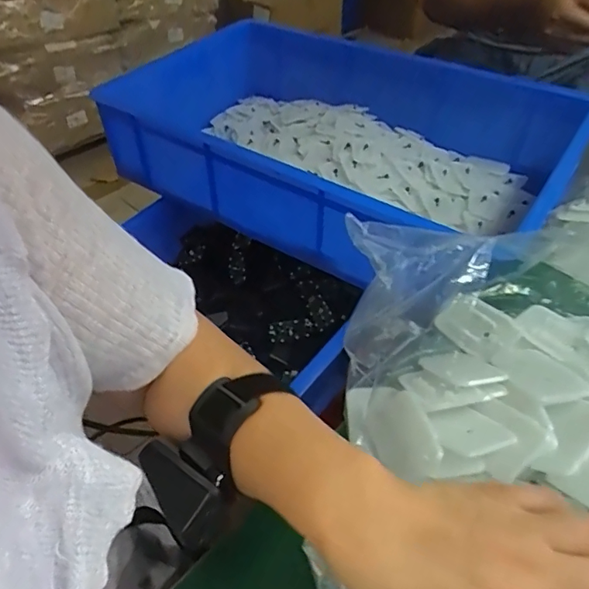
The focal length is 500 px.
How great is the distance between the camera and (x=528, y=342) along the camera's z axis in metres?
0.395

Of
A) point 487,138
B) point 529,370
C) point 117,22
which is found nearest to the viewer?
point 529,370

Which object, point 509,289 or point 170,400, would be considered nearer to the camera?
point 170,400

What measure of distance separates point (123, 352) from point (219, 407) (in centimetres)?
6.2

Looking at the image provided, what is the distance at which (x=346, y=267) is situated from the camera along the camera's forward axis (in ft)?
2.067

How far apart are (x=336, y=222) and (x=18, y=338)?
43.9 cm

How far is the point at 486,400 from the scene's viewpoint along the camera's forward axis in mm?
347

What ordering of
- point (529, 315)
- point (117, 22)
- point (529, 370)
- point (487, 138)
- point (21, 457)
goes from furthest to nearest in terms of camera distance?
point (117, 22) > point (487, 138) > point (529, 315) > point (529, 370) > point (21, 457)

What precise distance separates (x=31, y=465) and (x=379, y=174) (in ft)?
2.028

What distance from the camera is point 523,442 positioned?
0.312 m

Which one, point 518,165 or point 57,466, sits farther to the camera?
point 518,165

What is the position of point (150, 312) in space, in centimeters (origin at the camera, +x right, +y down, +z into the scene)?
(-8.3, 1.0, 28.7)

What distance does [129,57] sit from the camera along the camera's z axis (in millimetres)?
1608

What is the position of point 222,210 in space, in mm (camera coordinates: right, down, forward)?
(-101, -116, 698)

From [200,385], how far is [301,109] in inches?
26.86

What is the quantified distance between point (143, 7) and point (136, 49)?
123mm

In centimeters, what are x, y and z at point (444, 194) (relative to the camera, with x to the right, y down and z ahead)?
(20.0, -13.3, 68.4)

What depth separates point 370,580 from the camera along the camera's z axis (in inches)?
8.76

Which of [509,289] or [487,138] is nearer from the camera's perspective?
[509,289]

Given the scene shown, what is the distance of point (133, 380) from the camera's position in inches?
11.92

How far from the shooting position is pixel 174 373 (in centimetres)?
31.2

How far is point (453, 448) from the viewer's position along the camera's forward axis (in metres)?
0.312

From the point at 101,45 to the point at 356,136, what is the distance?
3.940 feet
